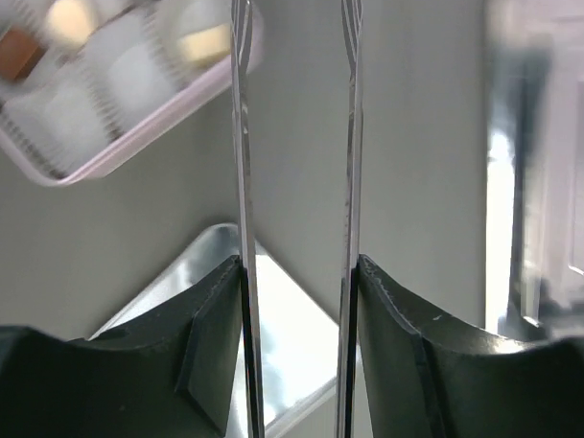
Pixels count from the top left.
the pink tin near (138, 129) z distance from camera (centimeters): 25.3
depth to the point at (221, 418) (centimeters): 10.7
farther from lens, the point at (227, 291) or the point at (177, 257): point at (177, 257)
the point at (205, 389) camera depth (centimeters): 8.9
